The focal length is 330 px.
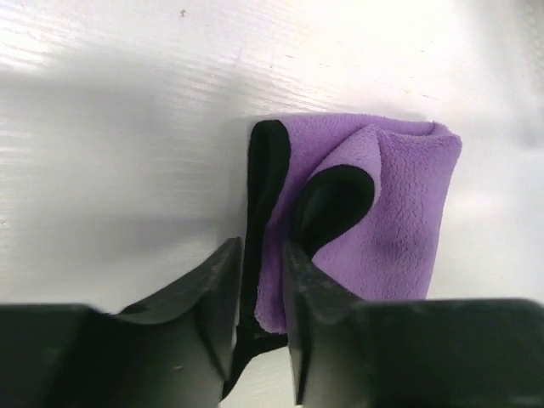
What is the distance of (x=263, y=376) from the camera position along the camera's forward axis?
8.47 inches

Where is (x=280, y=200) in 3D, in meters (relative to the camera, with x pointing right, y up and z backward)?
(0.003, 0.004, -0.158)

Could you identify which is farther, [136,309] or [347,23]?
[347,23]

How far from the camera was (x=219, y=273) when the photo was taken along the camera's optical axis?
0.328 ft

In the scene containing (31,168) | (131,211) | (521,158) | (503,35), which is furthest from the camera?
(521,158)

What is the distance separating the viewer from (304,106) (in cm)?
17.2

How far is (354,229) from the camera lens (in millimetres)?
191

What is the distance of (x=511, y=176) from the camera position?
0.302m

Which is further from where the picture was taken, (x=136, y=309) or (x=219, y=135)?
(x=219, y=135)

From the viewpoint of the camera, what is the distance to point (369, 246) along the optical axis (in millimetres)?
198

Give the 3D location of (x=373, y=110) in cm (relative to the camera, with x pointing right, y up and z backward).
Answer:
(5.9, 5.8, -19.6)

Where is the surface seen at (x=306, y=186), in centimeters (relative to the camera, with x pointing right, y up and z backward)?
(1.4, 1.0, -15.0)

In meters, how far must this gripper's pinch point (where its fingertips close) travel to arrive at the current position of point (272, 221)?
0.016

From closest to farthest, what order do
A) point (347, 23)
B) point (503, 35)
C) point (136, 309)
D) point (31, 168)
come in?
point (136, 309), point (31, 168), point (347, 23), point (503, 35)

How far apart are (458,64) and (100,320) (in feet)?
0.851

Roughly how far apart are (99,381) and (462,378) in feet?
0.127

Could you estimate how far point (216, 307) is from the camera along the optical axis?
90 mm

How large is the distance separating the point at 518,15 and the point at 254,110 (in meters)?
0.224

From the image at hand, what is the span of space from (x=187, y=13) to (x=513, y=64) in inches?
9.97

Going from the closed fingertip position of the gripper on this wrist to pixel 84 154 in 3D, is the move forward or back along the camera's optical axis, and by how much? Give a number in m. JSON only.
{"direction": "back", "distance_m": 0.021}

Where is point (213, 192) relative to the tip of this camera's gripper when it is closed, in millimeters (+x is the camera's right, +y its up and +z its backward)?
(-23, 24, -11)

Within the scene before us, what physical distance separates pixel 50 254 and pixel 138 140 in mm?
58

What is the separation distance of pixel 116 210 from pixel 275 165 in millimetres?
72

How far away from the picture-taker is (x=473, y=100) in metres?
0.242

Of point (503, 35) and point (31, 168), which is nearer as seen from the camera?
point (31, 168)

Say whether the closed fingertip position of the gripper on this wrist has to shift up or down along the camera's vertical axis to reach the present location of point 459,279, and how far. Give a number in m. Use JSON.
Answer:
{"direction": "down", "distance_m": 0.050}

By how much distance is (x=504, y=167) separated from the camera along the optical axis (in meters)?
0.291
